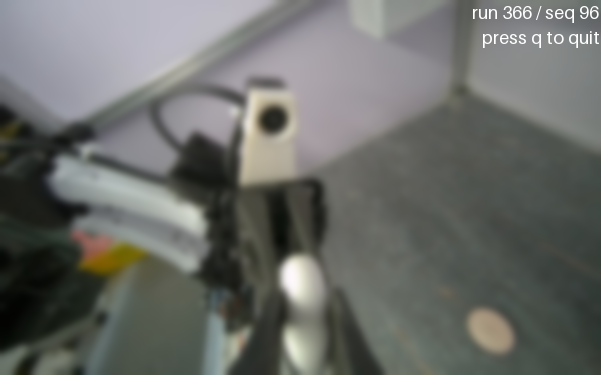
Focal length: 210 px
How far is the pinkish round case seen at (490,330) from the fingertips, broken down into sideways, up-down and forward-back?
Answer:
25.6 cm right / 21.1 cm down / 11.2 cm forward.
